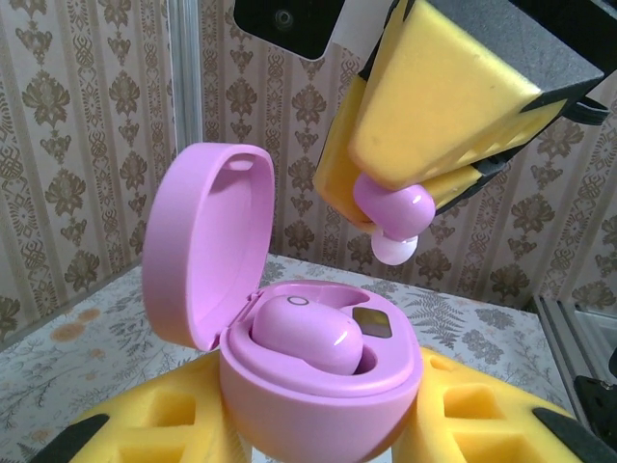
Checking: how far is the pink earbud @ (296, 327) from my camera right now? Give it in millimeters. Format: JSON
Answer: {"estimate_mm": 72}
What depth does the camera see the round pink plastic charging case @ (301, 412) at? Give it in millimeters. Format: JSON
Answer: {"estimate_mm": 63}
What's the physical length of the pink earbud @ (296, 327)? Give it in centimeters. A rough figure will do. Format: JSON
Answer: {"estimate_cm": 2}
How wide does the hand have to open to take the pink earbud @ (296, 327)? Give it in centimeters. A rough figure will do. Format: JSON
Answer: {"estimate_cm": 1}
